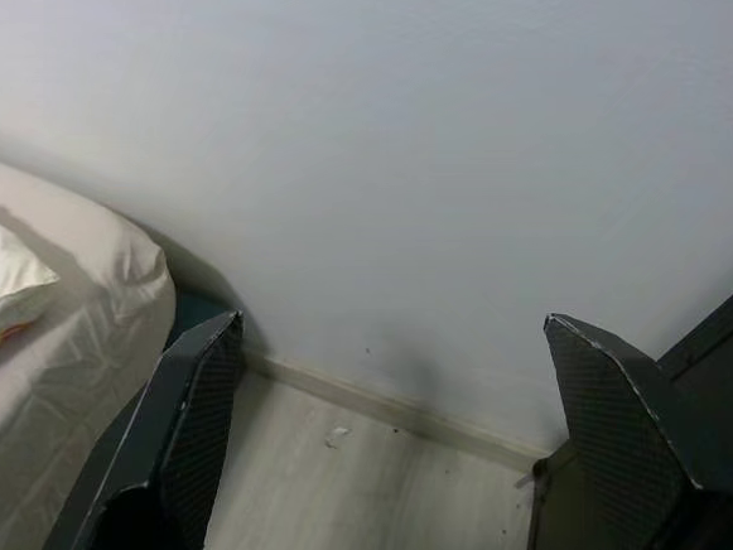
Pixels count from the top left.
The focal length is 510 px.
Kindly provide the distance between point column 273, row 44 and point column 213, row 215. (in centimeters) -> 23.7 centimeters
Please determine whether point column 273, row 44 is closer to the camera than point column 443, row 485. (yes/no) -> Yes
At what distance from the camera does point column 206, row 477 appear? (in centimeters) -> 8.1 centimeters
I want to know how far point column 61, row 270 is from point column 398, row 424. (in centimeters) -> 53.1 centimeters
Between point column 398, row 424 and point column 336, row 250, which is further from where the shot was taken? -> Point column 398, row 424
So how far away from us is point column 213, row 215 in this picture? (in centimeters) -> 55.2 centimeters
